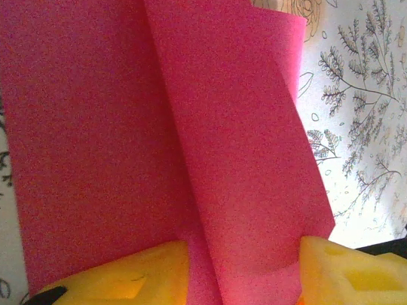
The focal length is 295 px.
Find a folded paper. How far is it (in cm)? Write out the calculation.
Pixel: (146, 130)
Opposite edges: (8, 145), (310, 145)
Size in the image = 310 − 8 = 302 px
Actual size ≈ 7.7 cm
Depth = focal length × actual size / size in the image = 295 × 7.7 / 302 = 7.5 cm
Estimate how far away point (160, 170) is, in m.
0.083
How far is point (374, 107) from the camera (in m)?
0.189
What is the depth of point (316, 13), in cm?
12.3
